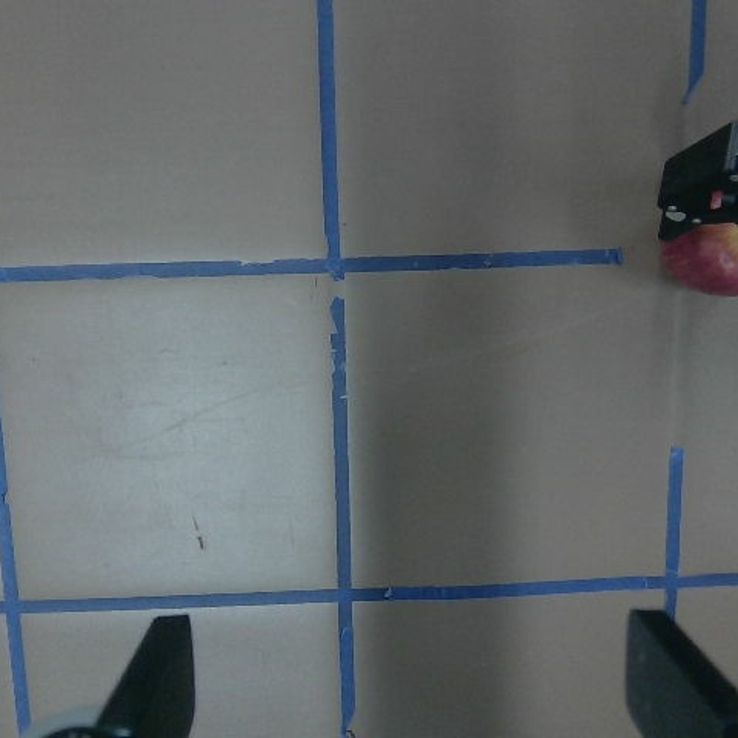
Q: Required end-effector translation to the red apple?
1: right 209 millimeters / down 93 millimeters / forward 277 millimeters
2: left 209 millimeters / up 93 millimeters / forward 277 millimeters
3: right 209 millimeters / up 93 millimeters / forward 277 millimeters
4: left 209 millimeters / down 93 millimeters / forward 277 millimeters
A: 3: right 209 millimeters / up 93 millimeters / forward 277 millimeters
